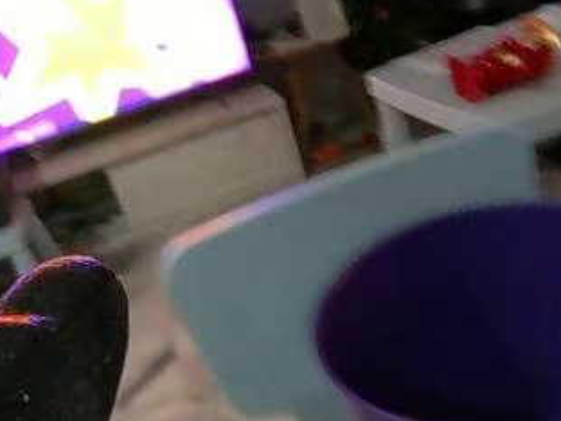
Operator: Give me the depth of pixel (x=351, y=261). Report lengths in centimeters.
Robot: 60.6 centimeters
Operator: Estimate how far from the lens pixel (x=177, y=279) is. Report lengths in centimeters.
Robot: 63.3 centimeters
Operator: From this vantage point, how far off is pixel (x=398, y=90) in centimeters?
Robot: 140.6 centimeters
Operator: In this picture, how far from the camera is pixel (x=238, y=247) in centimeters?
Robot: 64.2 centimeters
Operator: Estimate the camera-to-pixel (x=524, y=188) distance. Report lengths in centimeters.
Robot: 69.8 centimeters
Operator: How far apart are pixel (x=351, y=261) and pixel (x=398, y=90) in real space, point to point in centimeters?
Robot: 86.1 centimeters
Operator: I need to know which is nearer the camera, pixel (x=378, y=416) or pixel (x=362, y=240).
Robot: pixel (x=378, y=416)
